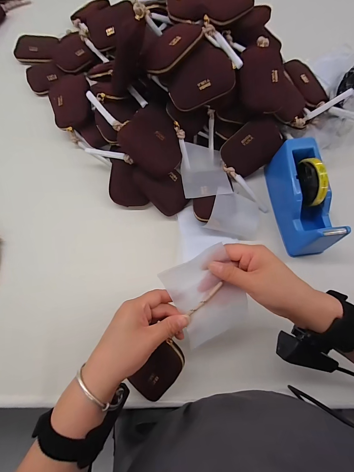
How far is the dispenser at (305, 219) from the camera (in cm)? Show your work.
Edges: (281, 146), (323, 252)
Physical size ≈ 21.0 cm
Size in the image = sqrt((323 - 281)^2 + (252 - 146)^2) = 114 px
Focal length ≈ 230 px
Distance = focal length * physical size / size in the image = 230 * 21.0 / 114 = 42.4 cm
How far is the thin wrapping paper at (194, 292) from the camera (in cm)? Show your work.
Edges: (190, 260), (223, 332)
Physical size ≈ 10.3 cm
Size in the image = sqrt((223 - 190)^2 + (332 - 260)^2) = 79 px
Distance = focal length * physical size / size in the image = 230 * 10.3 / 79 = 30.0 cm
